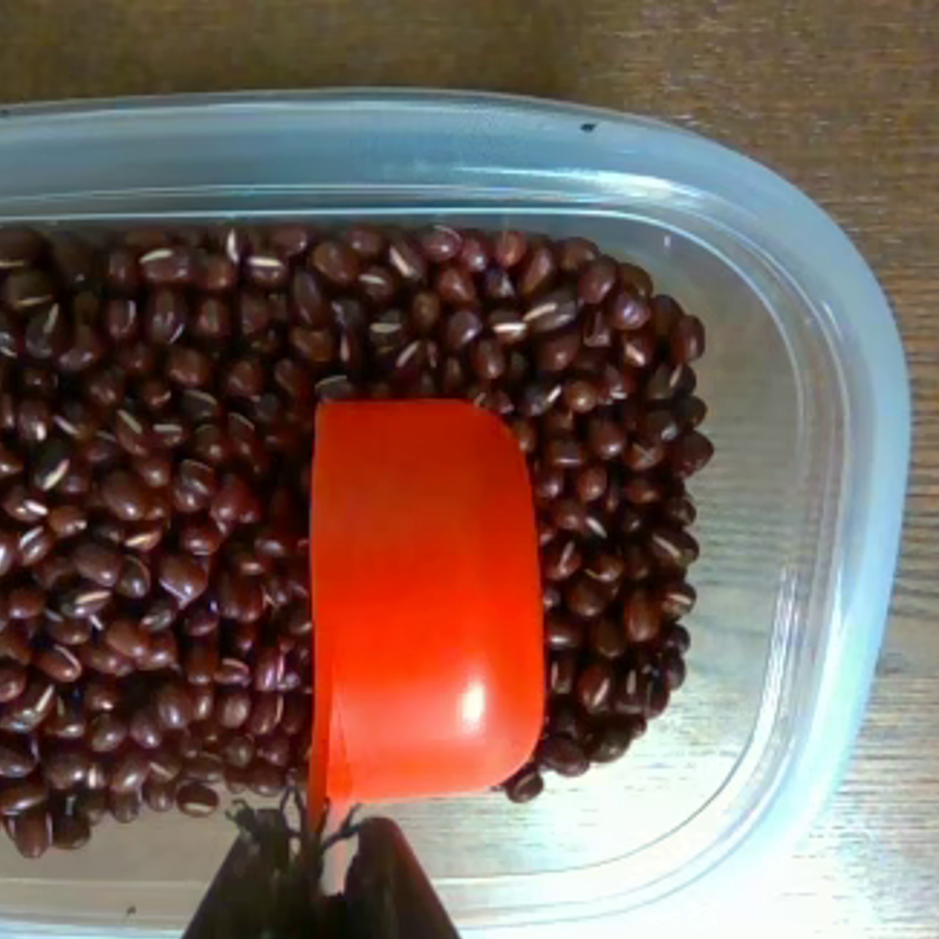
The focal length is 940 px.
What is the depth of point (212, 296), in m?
0.130
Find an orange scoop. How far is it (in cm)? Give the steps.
Pixel: (420, 509)
Opposite edges: (426, 403), (426, 795)
Span in pixels = 795 − 403 = 392 px
Real span ≈ 5.2 cm
Distance = focal length × real span ÷ span in pixels = 940 × 5.2 ÷ 392 = 12.5 cm
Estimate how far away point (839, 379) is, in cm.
11.2
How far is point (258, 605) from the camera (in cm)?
13.8
